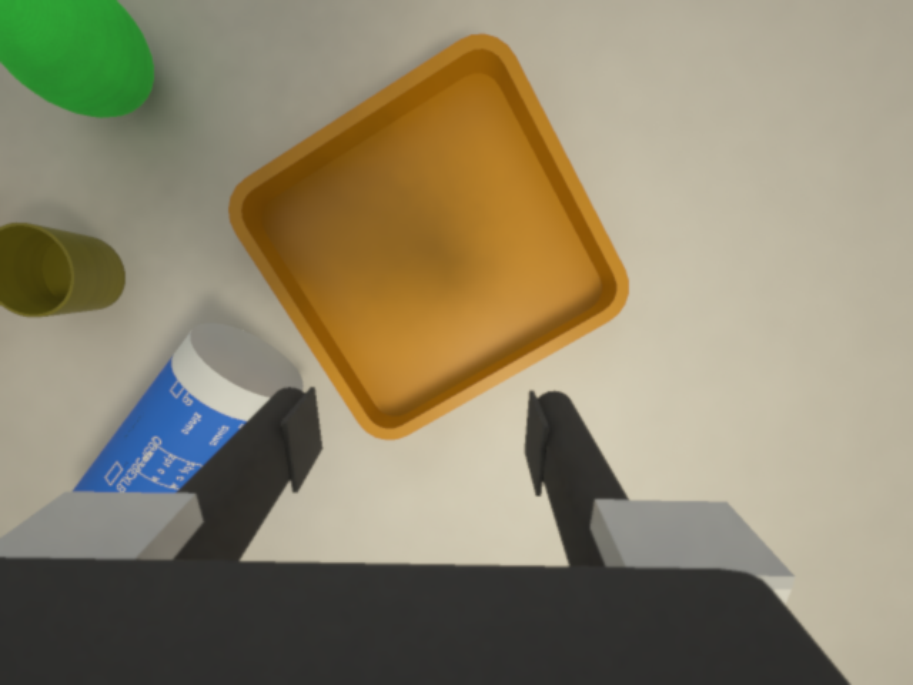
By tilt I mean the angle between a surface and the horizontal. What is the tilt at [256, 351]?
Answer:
about 90 deg
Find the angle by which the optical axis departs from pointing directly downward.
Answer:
about 8 deg
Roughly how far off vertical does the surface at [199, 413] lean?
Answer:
about 81 deg
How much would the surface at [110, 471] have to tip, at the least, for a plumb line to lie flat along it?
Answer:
about 66 deg
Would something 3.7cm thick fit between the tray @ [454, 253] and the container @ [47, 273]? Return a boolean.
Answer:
true
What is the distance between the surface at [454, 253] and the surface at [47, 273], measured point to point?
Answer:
about 22.6cm
